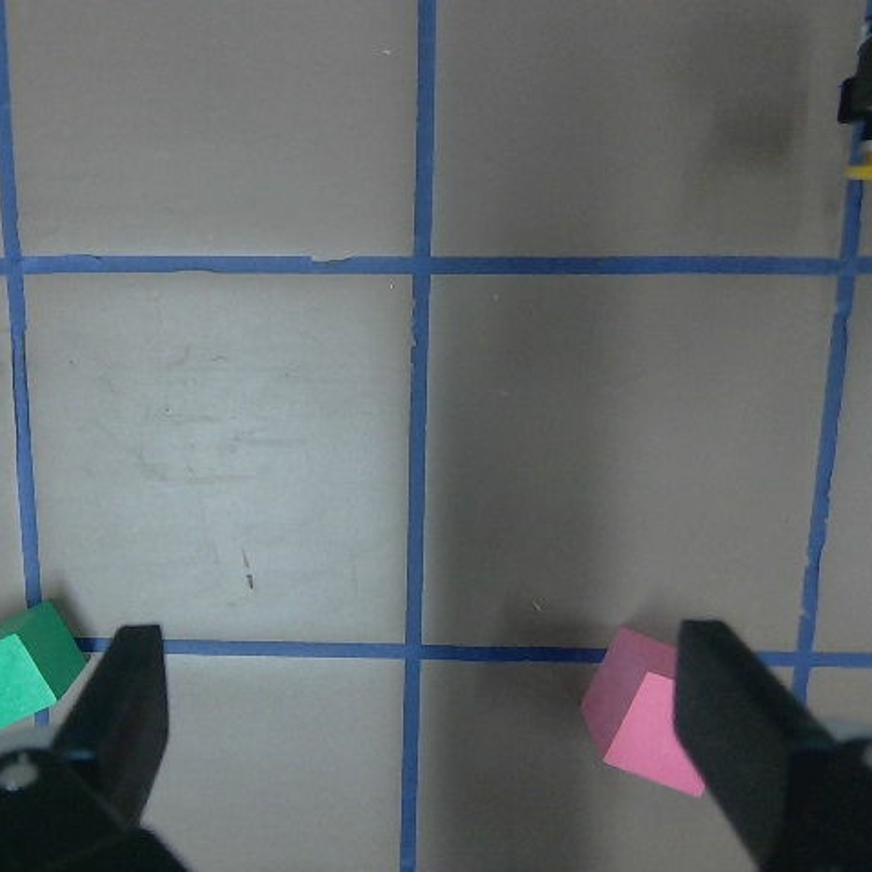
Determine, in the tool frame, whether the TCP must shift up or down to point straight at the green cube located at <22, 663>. down
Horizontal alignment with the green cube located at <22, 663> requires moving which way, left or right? left
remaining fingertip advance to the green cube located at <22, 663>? 30 centimetres
